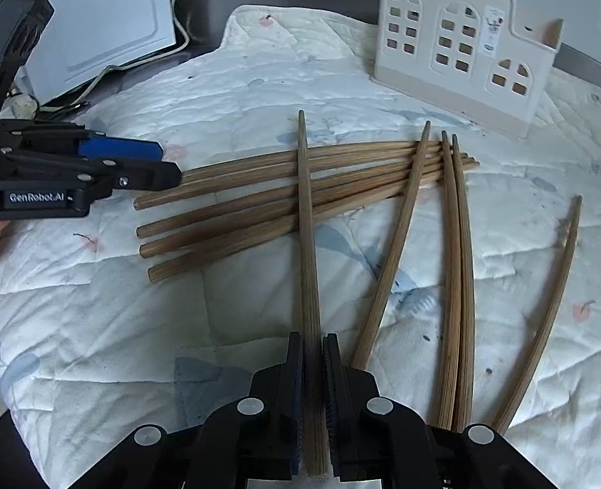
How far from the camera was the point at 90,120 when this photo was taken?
0.994 feet

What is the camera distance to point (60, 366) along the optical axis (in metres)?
0.12

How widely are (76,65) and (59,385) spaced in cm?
53.5

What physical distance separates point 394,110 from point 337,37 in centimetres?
20.6

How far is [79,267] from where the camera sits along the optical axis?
158 mm

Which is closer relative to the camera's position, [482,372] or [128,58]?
[482,372]

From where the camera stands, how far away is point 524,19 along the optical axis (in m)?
0.22

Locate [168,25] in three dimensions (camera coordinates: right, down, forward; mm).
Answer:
(-254, -422, 494)

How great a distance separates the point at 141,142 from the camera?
204 millimetres

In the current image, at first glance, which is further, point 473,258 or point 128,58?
point 128,58

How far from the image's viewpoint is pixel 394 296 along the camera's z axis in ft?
0.47

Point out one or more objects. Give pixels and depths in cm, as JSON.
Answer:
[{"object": "quilted mat", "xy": [577, 352], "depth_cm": 11.4}, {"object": "holder", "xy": [465, 57], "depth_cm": 25.6}]

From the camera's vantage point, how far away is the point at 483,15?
0.706 ft

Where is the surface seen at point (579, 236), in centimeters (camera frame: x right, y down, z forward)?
(19.8, -0.9, 17.3)

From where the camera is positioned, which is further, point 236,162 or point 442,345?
point 236,162

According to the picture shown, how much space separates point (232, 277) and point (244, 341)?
3.4 centimetres

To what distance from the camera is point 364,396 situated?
0.273 ft

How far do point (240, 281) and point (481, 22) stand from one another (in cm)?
30.6
